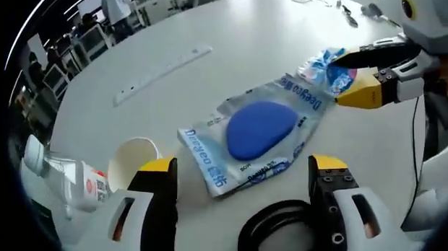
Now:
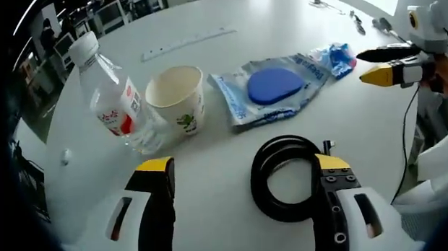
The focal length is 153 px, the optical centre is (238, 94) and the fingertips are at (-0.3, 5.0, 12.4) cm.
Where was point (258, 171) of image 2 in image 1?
[249, 237]
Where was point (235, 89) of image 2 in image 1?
[211, 143]
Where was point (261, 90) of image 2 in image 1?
[243, 140]
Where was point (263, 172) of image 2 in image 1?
[255, 238]
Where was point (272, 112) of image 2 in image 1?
[259, 171]
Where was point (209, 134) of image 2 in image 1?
[186, 203]
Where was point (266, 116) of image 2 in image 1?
[252, 178]
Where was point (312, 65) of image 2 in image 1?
[306, 92]
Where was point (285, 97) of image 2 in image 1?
[274, 144]
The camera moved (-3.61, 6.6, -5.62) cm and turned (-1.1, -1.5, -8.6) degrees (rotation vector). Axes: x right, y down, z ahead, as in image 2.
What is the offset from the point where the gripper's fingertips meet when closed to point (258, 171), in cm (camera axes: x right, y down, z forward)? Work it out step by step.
Same point in image 1: (249, 237)
Lens distortion: too large to triangulate
Estimated depth: about 16.7 cm
Right of the camera: about 2.4 cm
Down from the camera: about 9.3 cm
From the fingertips = (right, down, depth) - fingertips = (2.4, 9.3, 16.7) - (-0.3, 5.0, 12.4) = (2.7, 4.3, 4.3) cm
Between the fingers? no
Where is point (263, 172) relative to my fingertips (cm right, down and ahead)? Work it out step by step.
Same point in image 1: (255, 238)
Lens distortion: too large to triangulate
Estimated depth: about 16.4 cm
Right of the camera: about 3.0 cm
Down from the camera: about 9.4 cm
From the fingertips = (right, down, depth) - fingertips = (3.0, 9.4, 16.4) - (-0.3, 5.0, 12.4) = (3.3, 4.4, 4.0) cm
Between the fingers? no
